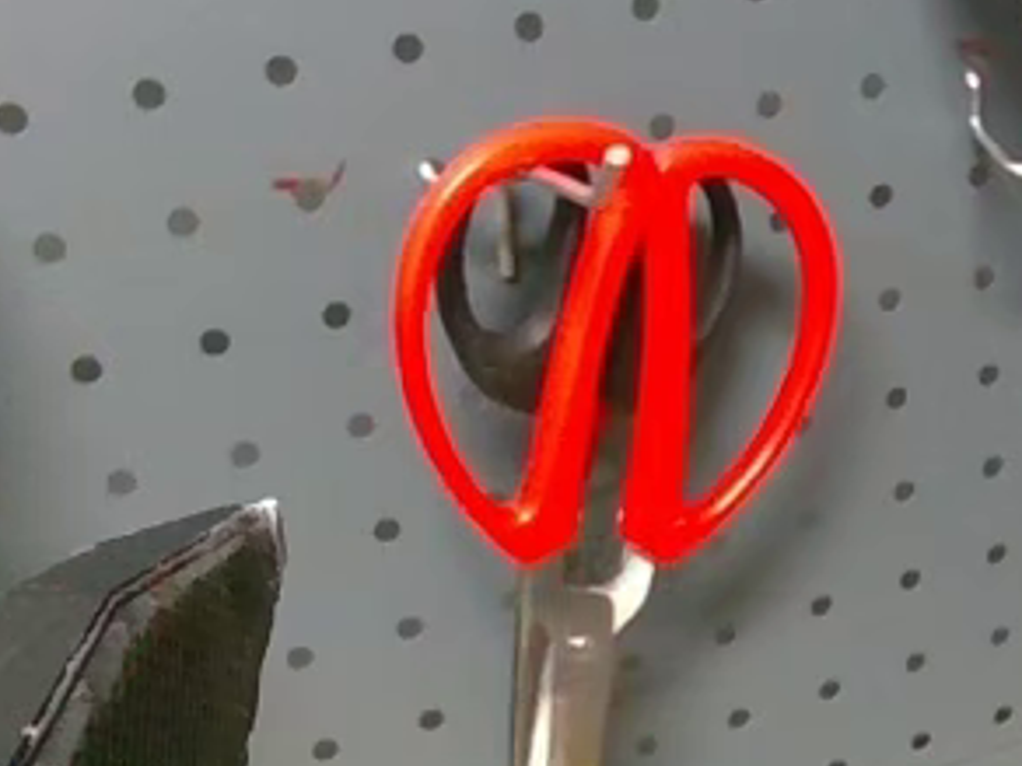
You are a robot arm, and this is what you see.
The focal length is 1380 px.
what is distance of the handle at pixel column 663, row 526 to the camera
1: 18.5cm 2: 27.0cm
2
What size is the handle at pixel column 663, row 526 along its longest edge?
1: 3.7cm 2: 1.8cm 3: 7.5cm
3
